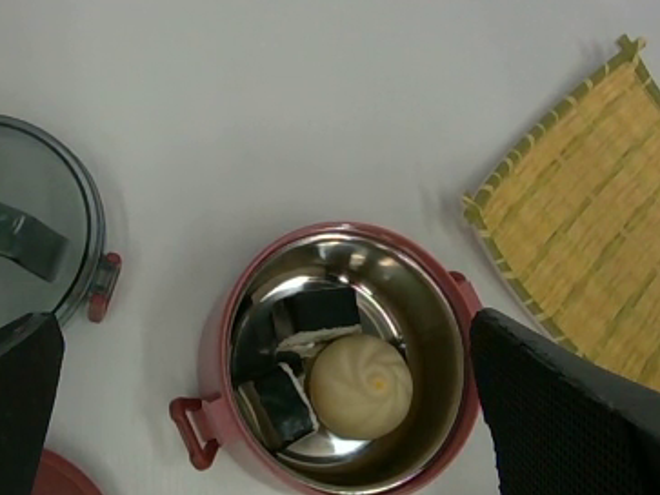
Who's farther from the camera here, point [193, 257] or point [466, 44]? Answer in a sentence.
The more distant is point [466, 44].
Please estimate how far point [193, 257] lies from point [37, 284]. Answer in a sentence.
The distance is about 9.6 cm.
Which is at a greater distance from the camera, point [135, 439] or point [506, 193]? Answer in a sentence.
Point [506, 193] sits farther back.
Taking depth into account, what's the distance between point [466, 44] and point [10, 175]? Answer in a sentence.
The distance is about 33.4 cm.
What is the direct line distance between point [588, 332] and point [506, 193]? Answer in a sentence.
It comes to 10.6 cm.
